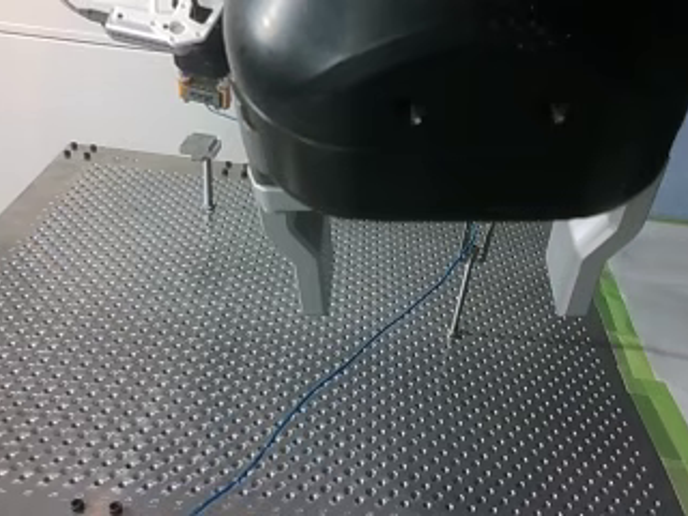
Depth to point (538,336), please. (Unit: centimeters)

Looks like 78.5cm.

How far does the camera sit from point (431,252)? (Unit: centimeters)

I'd estimate 92.7cm.

From the camera, how far is point (633,467)? (Unit: centimeters)

62.1cm, roughly.

Which object has the greater depth, point (72,61) or point (37,463)?

Point (72,61) is deeper.

Please tell me whether point (102,127) or point (639,347) is farther from the camera.

Point (102,127) is further away.

Measure point (72,61) to point (639,347), straight line. (Unit: centimeters)

130.1cm or so.

